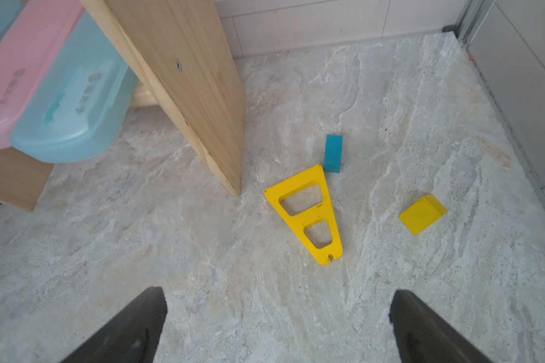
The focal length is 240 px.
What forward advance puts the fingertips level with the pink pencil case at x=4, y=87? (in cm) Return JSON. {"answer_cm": 13.9}
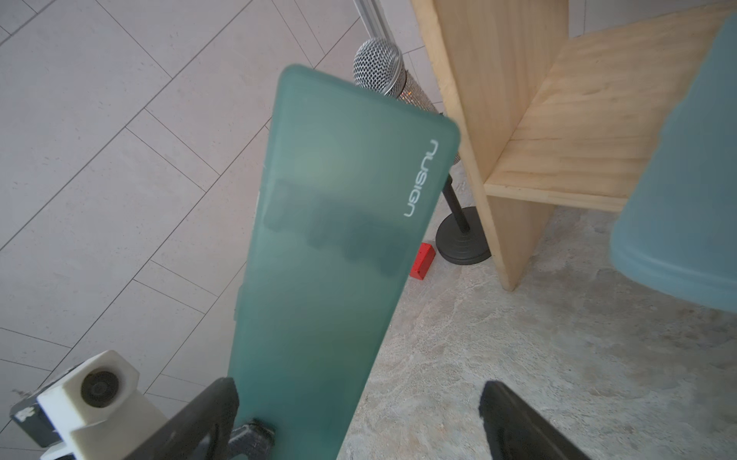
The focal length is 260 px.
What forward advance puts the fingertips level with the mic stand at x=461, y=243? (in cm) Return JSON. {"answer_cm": 34.8}
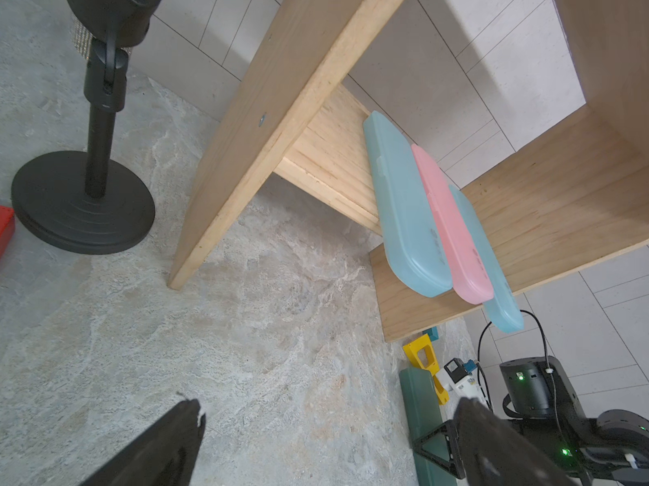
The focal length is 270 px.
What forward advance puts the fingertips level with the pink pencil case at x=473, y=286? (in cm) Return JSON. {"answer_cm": 16.8}
